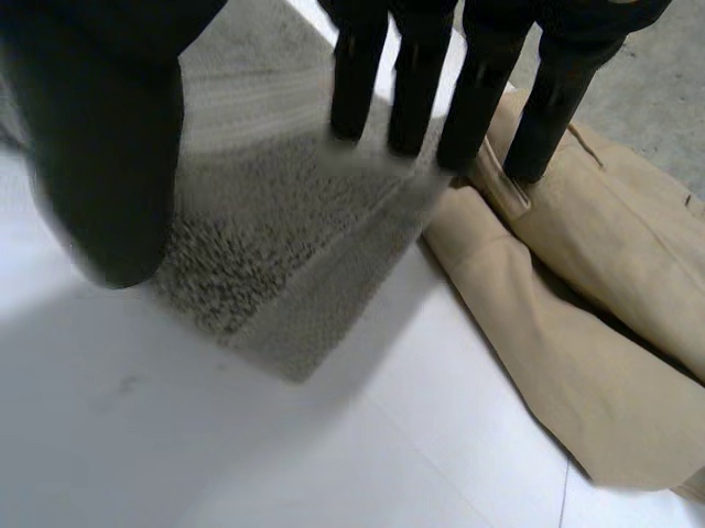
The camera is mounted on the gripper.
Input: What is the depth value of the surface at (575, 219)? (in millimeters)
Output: 195 millimeters
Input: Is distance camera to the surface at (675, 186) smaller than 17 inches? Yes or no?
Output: Yes
